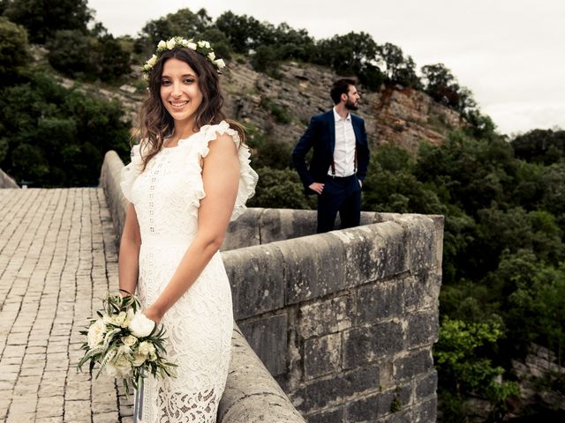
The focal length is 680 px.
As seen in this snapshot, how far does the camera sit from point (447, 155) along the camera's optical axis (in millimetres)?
36812

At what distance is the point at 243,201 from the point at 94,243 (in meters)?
6.62

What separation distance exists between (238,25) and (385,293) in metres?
52.2

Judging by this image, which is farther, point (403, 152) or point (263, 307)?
point (403, 152)

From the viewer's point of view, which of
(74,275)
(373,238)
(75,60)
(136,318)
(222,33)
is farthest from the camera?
(222,33)

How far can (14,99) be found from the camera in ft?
104

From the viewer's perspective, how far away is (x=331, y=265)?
18.0 feet

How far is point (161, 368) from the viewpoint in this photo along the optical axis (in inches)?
92.1

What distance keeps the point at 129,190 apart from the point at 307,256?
265cm

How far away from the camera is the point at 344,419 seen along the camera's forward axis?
5680 mm

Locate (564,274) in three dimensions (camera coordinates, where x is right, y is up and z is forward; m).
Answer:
(11.19, -2.50, 27.11)

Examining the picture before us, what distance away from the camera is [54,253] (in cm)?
834

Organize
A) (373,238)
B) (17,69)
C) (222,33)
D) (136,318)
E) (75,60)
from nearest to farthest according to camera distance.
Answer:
1. (136,318)
2. (373,238)
3. (17,69)
4. (75,60)
5. (222,33)

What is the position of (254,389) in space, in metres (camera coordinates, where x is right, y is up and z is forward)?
(-0.11, -0.73, 2.81)

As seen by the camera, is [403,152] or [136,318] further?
[403,152]

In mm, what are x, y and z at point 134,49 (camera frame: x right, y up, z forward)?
(-9981, 10934, 46125)

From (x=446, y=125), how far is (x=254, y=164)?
107ft

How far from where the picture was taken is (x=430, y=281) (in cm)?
643

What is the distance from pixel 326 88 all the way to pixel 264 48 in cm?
608

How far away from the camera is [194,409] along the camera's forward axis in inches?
98.2

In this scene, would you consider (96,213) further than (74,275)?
Yes

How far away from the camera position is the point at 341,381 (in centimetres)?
562

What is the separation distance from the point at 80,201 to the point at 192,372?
12.2 m
